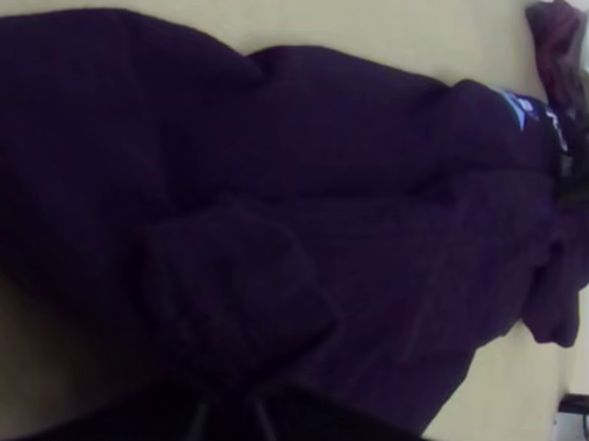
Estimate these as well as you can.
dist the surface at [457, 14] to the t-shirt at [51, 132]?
Around 34.5 cm.
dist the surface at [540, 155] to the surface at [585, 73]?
Around 29.4 cm.
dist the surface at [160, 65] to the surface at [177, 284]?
Around 6.1 cm.
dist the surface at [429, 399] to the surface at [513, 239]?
Around 11.5 cm.
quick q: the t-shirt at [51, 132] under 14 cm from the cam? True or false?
True.
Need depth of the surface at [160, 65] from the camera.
Around 12.5 cm.
